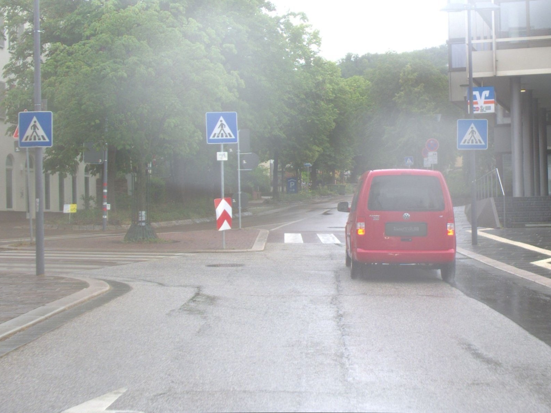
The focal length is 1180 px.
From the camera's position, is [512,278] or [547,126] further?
[547,126]

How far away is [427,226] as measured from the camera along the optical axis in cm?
1839

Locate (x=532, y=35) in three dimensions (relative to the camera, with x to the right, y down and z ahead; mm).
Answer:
(11327, -7486, 51832)

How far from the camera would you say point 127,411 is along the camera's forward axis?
8.10 metres

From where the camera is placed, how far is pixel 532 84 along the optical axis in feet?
164

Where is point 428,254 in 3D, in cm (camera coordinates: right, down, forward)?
(239, 75, 1841)

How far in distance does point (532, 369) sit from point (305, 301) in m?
5.98

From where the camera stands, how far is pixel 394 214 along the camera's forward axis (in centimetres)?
1851

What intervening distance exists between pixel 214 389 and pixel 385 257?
976cm

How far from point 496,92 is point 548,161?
10.7 m

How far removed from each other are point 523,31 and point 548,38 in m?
1.92

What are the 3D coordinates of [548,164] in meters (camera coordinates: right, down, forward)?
(12.95, -1.97, 55.86)

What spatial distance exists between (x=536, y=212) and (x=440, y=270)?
692 inches

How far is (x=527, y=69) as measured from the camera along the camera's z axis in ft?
151

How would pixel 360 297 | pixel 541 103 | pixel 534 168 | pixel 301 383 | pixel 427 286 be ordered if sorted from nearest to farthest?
pixel 301 383, pixel 360 297, pixel 427 286, pixel 534 168, pixel 541 103

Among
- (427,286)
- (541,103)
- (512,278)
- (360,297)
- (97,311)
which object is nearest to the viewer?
(97,311)

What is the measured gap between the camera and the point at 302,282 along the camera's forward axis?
18.9m

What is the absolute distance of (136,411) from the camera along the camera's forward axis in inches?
320

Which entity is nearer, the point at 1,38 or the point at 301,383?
the point at 301,383

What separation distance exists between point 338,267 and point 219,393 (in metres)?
13.8

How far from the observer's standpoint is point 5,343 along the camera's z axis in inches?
449

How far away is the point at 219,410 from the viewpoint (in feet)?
26.6

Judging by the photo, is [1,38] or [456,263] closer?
[456,263]
